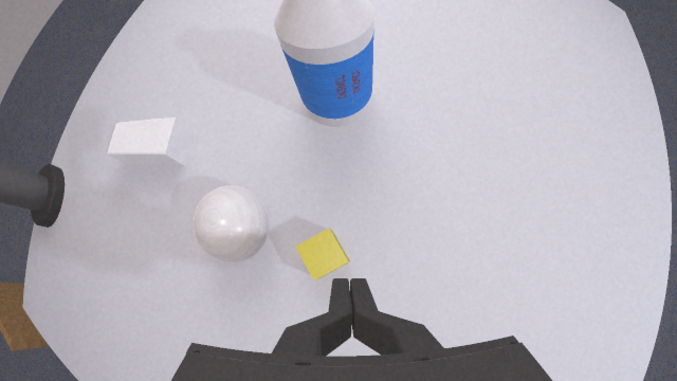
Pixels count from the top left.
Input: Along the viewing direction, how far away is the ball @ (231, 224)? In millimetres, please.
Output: Roughly 170 mm
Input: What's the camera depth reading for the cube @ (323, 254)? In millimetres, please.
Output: Roughly 187 mm
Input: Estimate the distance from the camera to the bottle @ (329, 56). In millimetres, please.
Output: Roughly 150 mm
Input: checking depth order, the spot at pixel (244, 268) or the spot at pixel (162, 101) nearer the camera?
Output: The spot at pixel (244, 268)
